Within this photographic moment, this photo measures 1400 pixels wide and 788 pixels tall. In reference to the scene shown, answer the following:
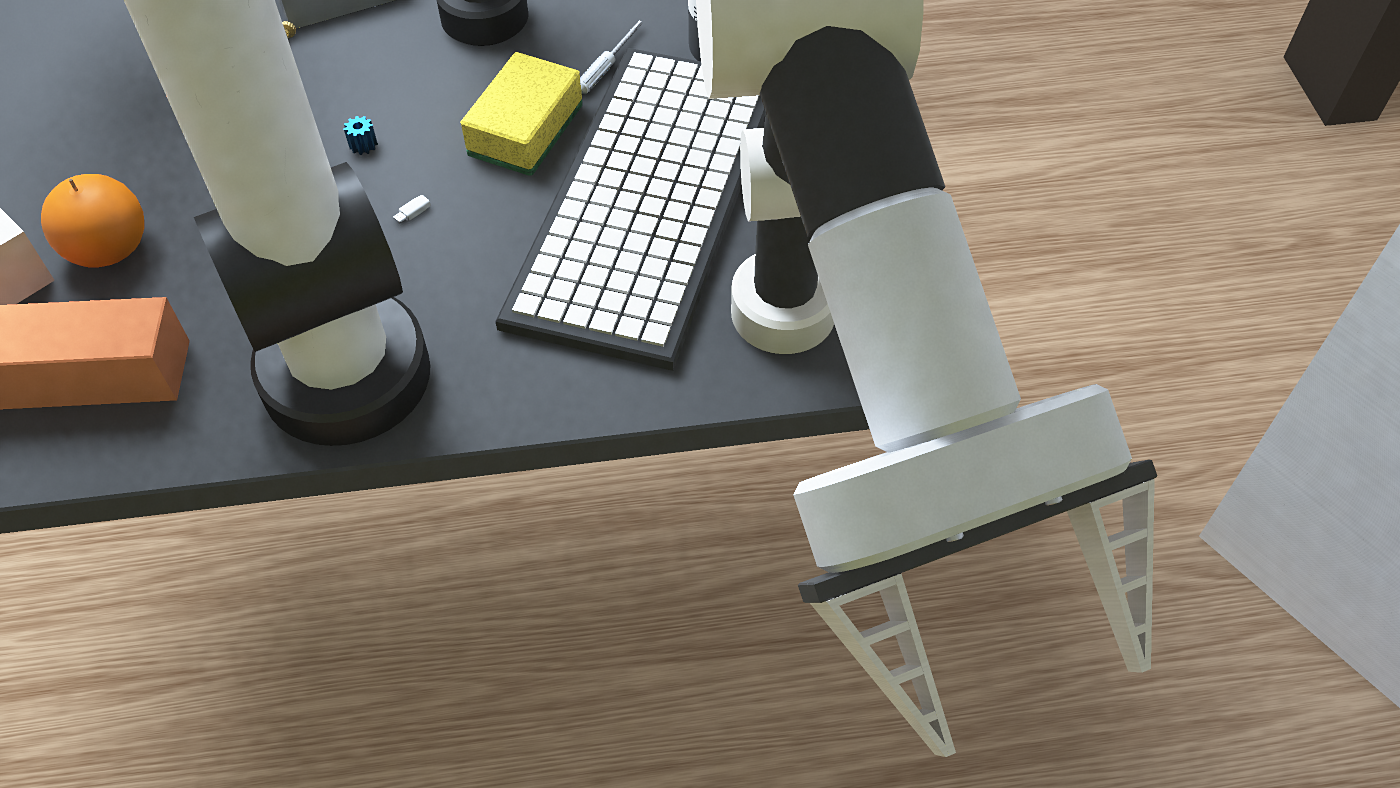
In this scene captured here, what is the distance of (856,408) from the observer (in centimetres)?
87.5

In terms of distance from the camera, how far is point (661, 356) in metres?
0.883

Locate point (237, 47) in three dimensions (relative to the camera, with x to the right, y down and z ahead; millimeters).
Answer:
(-225, -168, 626)

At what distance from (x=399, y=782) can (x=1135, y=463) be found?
1231 mm

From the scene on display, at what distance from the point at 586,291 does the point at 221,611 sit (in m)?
0.902

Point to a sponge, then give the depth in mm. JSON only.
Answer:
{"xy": [522, 113], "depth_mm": 989}

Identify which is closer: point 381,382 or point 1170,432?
point 381,382

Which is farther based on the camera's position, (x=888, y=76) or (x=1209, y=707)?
(x=1209, y=707)

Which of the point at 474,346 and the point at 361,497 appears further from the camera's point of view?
the point at 361,497

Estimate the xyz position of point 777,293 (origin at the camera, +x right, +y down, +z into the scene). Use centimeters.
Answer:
(5.2, -6.8, 86.7)

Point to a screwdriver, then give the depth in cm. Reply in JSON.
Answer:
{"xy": [603, 64], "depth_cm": 105.9}

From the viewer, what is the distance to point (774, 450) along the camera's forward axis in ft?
5.610

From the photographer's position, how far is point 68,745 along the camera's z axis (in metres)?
1.481

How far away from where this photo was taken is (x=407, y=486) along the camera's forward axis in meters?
1.680

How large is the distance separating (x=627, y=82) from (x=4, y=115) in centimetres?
50.5

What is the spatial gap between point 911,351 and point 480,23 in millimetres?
797

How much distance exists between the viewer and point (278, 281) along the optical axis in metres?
0.743

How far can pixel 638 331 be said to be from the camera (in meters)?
0.891

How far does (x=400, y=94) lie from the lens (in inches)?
41.54
